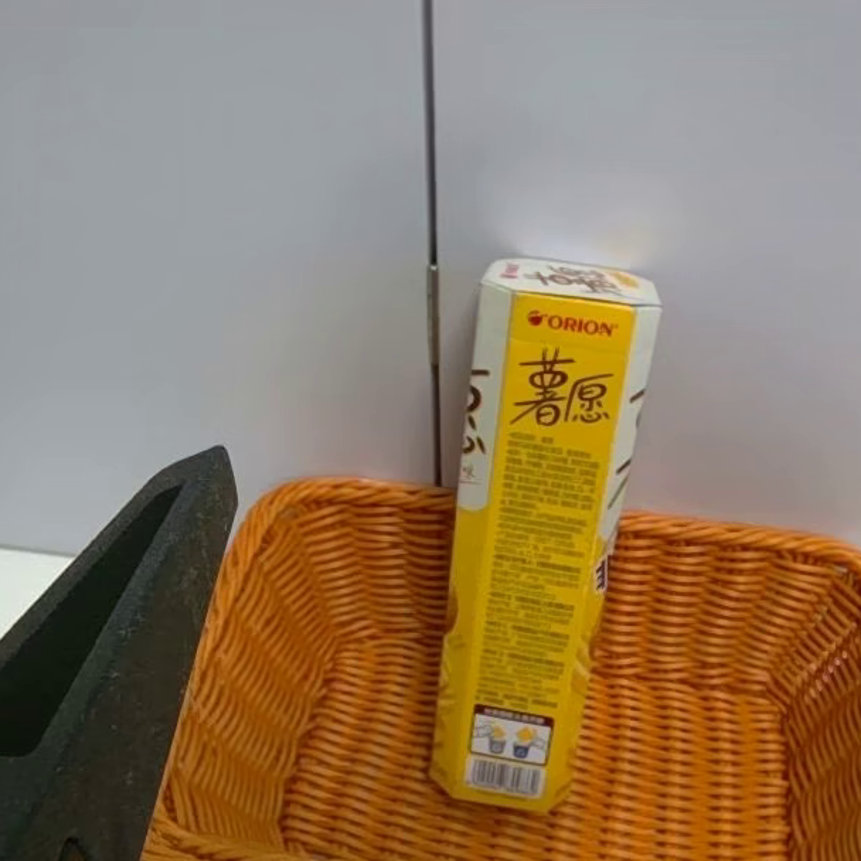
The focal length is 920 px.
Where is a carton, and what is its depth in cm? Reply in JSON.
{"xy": [567, 316], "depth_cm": 29.8}
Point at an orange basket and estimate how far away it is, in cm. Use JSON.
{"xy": [742, 844], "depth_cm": 39.8}
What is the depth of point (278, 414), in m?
0.43
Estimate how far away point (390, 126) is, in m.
0.33
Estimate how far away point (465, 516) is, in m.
0.34
